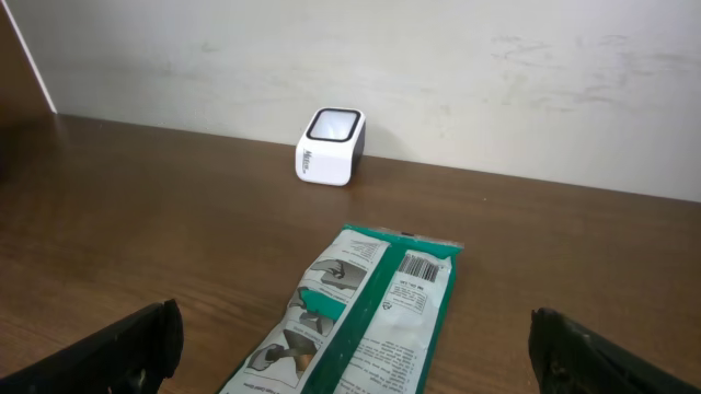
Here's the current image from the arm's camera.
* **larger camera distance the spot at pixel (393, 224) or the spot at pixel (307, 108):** the spot at pixel (307, 108)
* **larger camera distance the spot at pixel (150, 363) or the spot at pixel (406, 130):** the spot at pixel (406, 130)
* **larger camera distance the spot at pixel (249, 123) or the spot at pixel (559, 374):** the spot at pixel (249, 123)
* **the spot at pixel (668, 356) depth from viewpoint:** 11.2 inches
